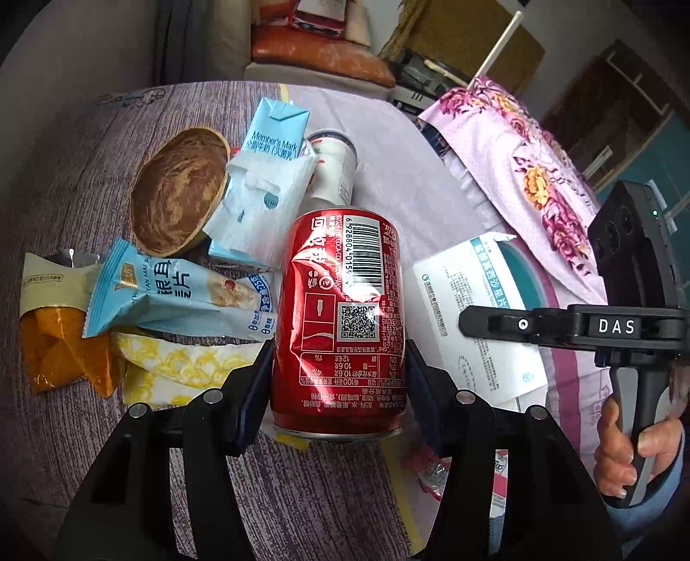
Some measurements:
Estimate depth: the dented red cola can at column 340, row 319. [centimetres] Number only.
9.5

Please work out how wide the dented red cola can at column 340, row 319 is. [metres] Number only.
0.050

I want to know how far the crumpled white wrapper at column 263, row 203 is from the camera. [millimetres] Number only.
131

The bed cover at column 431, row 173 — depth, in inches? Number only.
13.7

